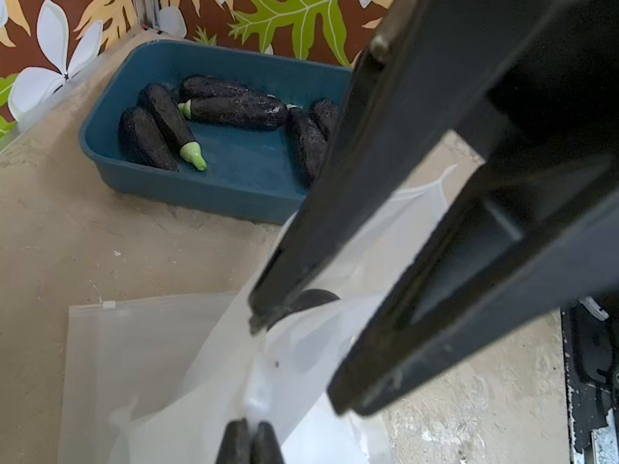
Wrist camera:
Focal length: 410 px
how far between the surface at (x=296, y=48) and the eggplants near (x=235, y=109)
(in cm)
25.3 cm
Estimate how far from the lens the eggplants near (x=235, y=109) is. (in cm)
55.1 cm
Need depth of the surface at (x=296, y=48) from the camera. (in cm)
73.6 cm
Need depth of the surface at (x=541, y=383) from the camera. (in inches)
17.4 in
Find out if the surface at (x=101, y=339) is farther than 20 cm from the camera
Yes
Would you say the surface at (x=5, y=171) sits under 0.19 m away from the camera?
No
